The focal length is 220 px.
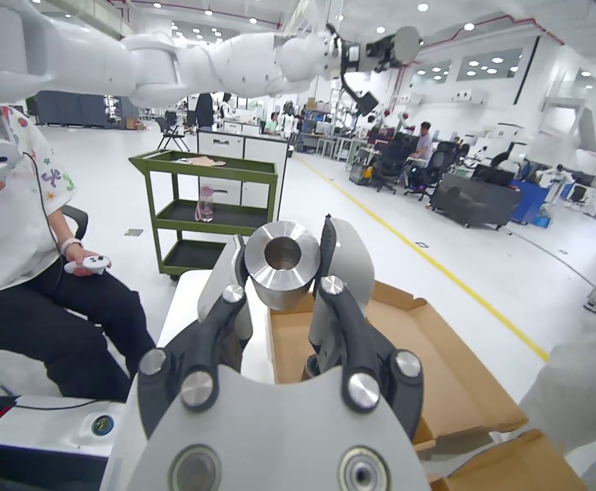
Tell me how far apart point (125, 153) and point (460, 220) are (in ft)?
18.46

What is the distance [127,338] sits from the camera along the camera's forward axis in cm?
70.9

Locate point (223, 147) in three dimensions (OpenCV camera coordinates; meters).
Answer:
(-0.535, -0.707, 1.752)

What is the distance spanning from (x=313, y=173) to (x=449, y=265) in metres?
3.21

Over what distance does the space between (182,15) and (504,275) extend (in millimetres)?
8481

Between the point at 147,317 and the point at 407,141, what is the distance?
171.38 inches

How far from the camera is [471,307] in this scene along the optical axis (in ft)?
5.12

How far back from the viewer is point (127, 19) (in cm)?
523.7

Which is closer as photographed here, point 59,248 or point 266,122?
point 59,248

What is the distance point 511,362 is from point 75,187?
224.3 cm

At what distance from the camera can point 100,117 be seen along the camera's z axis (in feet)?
16.03

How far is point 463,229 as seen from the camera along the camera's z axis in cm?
294.5

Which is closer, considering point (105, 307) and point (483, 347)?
point (105, 307)

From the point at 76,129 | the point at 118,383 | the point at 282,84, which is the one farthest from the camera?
the point at 76,129

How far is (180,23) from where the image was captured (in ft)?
18.01

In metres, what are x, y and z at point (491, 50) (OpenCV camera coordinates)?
(4.262, -3.931, 4.144)

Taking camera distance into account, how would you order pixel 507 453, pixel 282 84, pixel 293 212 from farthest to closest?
pixel 293 212 → pixel 282 84 → pixel 507 453

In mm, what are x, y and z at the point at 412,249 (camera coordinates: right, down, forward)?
(1232, 132, 2211)

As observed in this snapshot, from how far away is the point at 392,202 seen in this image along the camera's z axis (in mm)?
3571

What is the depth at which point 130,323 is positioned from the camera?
0.70 meters

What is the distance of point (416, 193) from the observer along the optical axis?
421.9cm

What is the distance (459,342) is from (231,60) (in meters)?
0.81

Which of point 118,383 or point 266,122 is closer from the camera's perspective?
point 118,383
